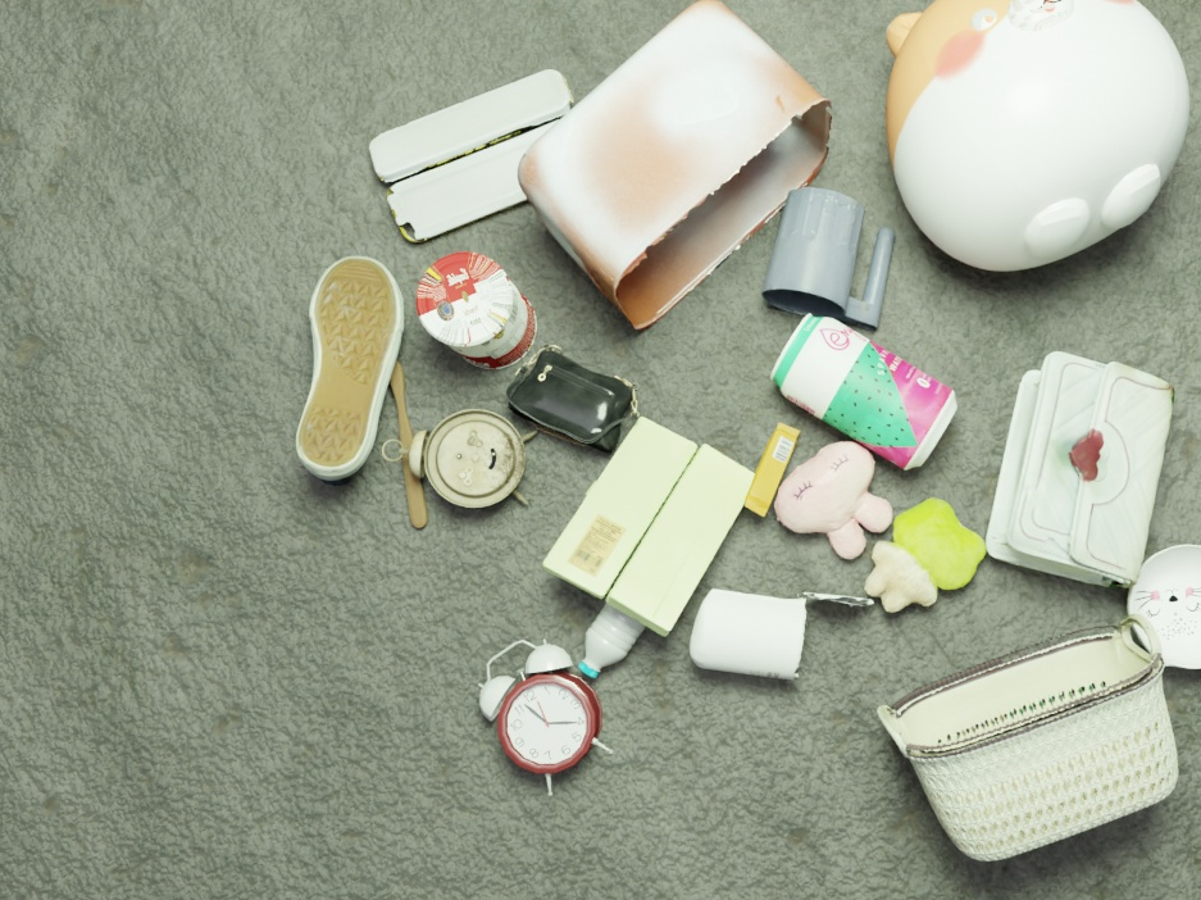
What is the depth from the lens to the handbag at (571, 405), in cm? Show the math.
Edges: (519, 371), (632, 426)
Actual size parallel to the image plane ≈ 12.2 cm
Size in pixels = √((632 - 519)² + (426 - 371)²) = 126 px
Focal length ≈ 1180 px
Depth = focal length · actual size / size in pixels = 1180 · 12.2 / 126 = 114.3 cm
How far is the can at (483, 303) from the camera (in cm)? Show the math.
Edges: (425, 271), (530, 347)
Actual size parallel to the image plane ≈ 12.3 cm
Size in pixels = √((530 - 425)² + (347 - 271)²) = 130 px
Depth = focal length · actual size / size in pixels = 1180 · 12.3 / 130 = 111.6 cm
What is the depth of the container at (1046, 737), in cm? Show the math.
Edges: (900, 754), (1164, 662)
Actual size parallel to the image plane ≈ 24.8 cm
Size in pixels = √((1164 - 900)² + (754 - 662)²) = 280 px
Depth = focal length · actual size / size in pixels = 1180 · 24.8 / 280 = 104.5 cm
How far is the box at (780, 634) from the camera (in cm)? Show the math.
Edges: (703, 599), (873, 604)
Actual size parallel to the image plane ≈ 16.0 cm
Size in pixels = √((873 - 703)² + (604 - 599)²) = 170 px
Depth = focal length · actual size / size in pixels = 1180 · 16.0 / 170 = 111.1 cm
